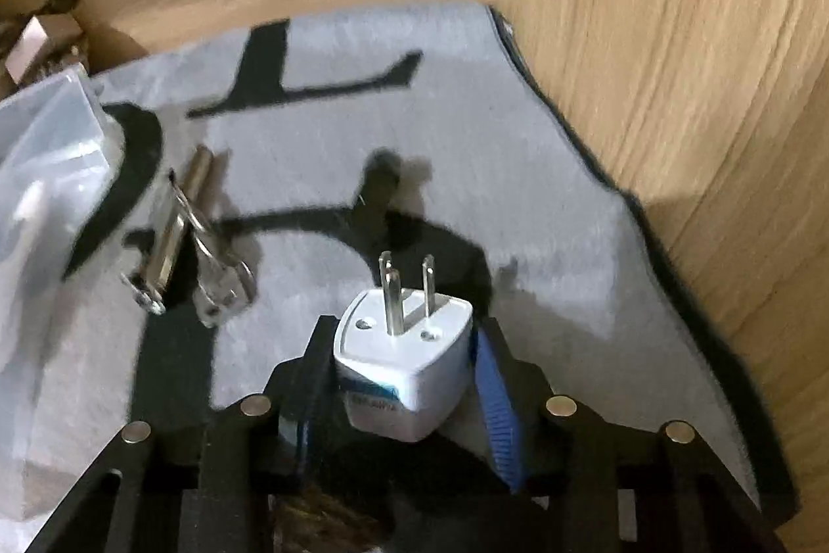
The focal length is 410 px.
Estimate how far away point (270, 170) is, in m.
0.198
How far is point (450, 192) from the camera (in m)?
0.180
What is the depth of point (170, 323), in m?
0.143
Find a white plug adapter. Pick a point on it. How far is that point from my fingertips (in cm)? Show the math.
Where the fingertips would meet: pixel (408, 342), depth ≈ 12.9 cm
White plug adapter: pixel (402, 357), depth ≈ 10.0 cm
Forward = object depth - fingertip depth = 10.0 - 12.9 = -2.9 cm
Right of the fingertips ≈ -0.2 cm
Down from the fingertips ≈ -0.4 cm
Total distance = sqrt(forward^2 + right^2 + down^2) = sqrt((-2.9)^2 + (-0.2)^2 + (-0.4)^2) = 2.9 cm
